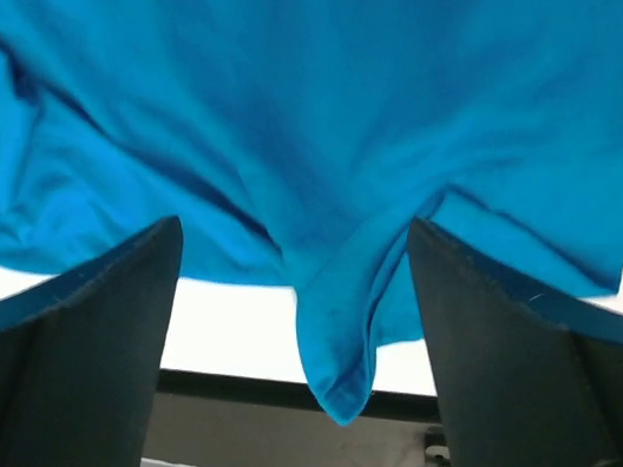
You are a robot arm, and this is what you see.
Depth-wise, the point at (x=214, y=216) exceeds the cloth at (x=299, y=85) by 4.1 cm.
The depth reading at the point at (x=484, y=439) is 9.6 cm.
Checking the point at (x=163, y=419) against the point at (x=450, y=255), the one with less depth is the point at (x=450, y=255).
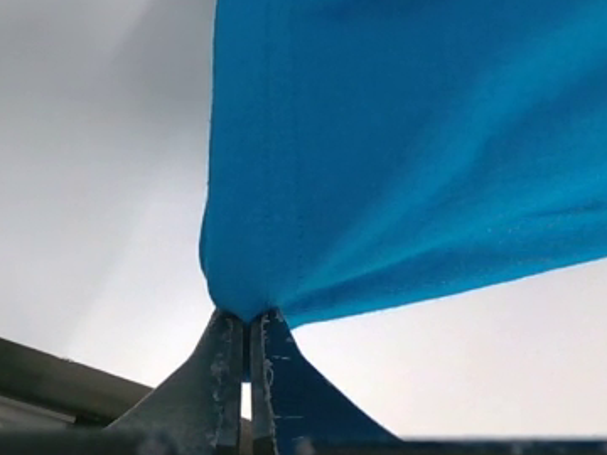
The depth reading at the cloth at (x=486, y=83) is 19.9 cm.
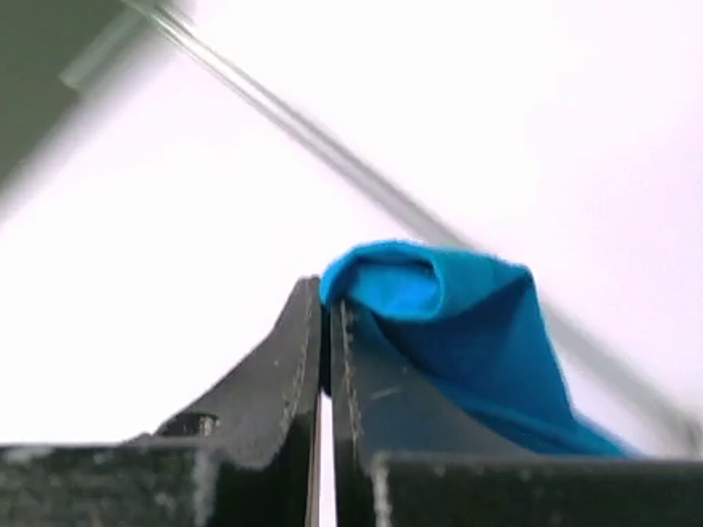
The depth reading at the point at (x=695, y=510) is 3.5 cm.
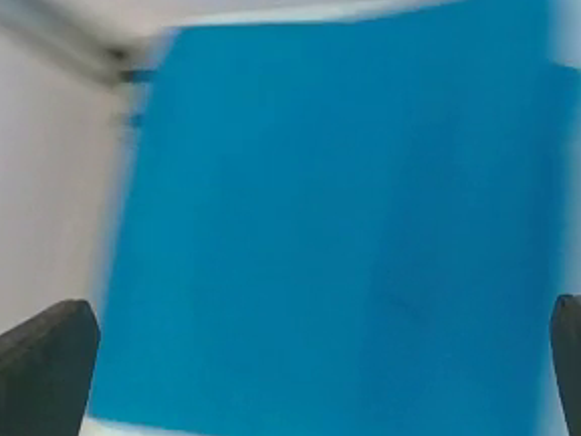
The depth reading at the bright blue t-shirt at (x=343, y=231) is 36.0 cm.
